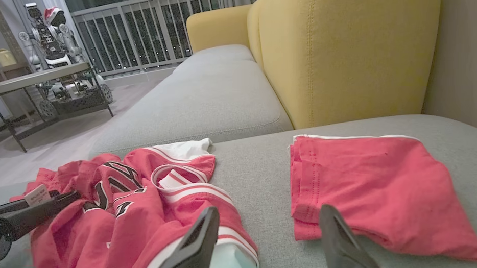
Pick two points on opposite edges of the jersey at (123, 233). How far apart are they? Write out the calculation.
Real size ≈ 19.2 cm
Edges: (33, 255), (234, 207)
Size in pixels = √((234 - 33)² + (255 - 207)²) = 207 px
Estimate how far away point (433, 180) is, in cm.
24.3
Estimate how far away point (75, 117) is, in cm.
221.8
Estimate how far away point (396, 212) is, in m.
0.214
